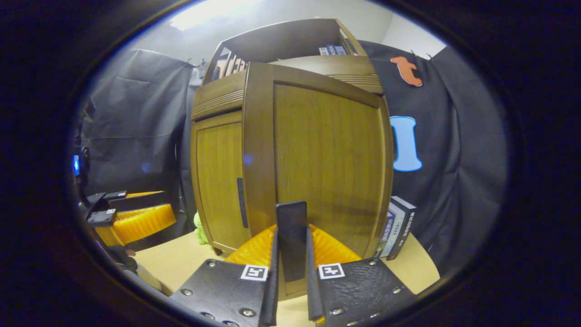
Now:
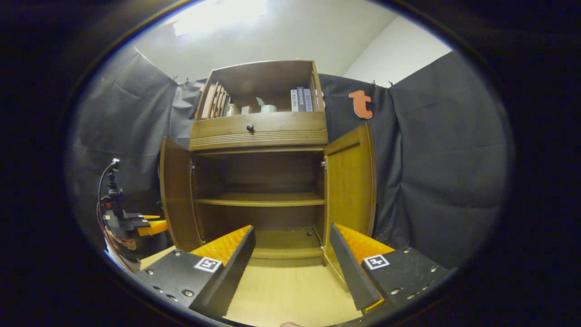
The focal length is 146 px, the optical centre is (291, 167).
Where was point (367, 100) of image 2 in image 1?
[412, 67]
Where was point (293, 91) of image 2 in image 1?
[322, 49]
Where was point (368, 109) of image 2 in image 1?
[416, 76]
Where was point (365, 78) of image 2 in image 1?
[403, 47]
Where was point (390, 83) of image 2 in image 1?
[429, 56]
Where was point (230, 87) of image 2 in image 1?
[246, 55]
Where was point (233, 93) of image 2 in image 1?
[253, 61]
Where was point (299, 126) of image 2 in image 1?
[335, 69]
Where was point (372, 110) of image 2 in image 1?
[420, 78]
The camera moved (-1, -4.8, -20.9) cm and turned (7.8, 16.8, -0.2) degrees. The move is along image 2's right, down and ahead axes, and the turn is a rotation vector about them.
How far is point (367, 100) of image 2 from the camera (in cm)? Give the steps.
In image 1: (412, 67)
Lens distortion: too large to triangulate
Estimated depth ≈ 95.9 cm
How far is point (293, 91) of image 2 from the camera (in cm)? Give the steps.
In image 1: (322, 49)
Lens distortion: too large to triangulate
Estimated depth ≈ 75.3 cm
